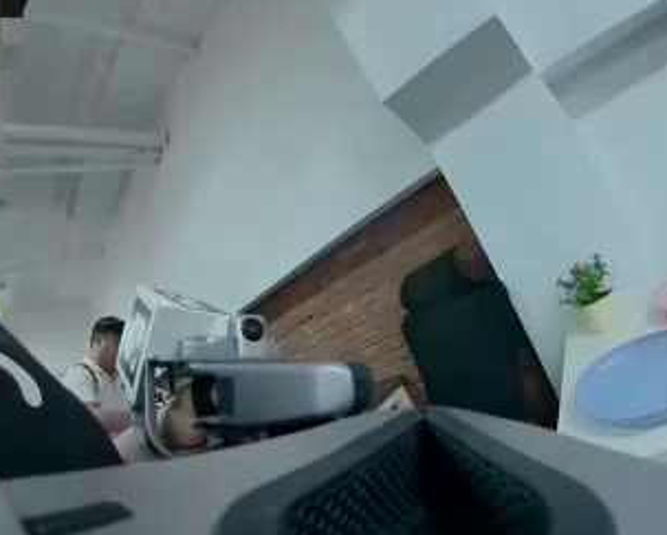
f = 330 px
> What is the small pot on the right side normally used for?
Holding a plant
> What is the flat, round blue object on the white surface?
A plate
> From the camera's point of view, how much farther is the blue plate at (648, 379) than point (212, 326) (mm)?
128
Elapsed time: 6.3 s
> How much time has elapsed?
6.3 s
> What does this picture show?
A tilted view of a room with white walls and a brick section, with a gripper in the foreground, people and camera-like equipment on the left, and a table on the right.
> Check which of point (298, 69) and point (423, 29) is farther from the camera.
point (298, 69)
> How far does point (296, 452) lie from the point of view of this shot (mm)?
82
